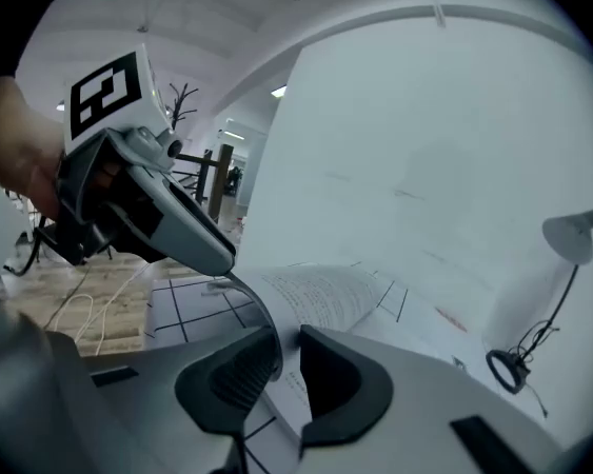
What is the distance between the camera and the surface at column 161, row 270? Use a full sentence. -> In this image, the depth of the surface at column 161, row 270 is roughly 1183 millimetres.
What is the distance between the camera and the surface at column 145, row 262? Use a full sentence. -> In this image, the depth of the surface at column 145, row 262 is roughly 1163 millimetres.
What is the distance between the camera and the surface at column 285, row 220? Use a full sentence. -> In this image, the depth of the surface at column 285, row 220 is roughly 924 millimetres.
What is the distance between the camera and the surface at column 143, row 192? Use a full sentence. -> In this image, the depth of the surface at column 143, row 192 is roughly 70 millimetres.
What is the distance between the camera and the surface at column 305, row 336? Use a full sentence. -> In this image, the depth of the surface at column 305, row 336 is roughly 92 millimetres.
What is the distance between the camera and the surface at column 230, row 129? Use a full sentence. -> In this image, the depth of the surface at column 230, row 129 is roughly 3871 millimetres.
